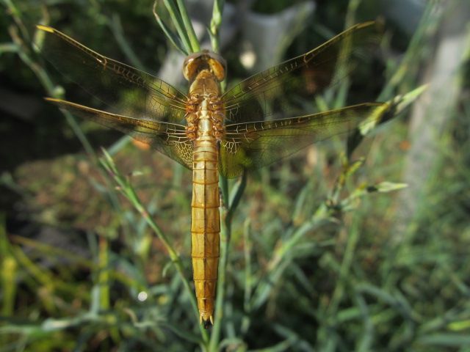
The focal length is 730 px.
excess range of the spot at pixel column 215, row 132 relative to the spot at pixel column 181, row 20	2cm
distance camera to the dragonfly perched on stem near column 217, row 119	11cm
est. distance the green plant stem near column 157, row 232 to the spot at pixel column 255, row 136	2cm
estimated 3D distance, the dragonfly perched on stem near column 217, row 119 to the spot at pixel column 207, row 183	1cm
range to the green plant stem near column 157, row 232	10cm
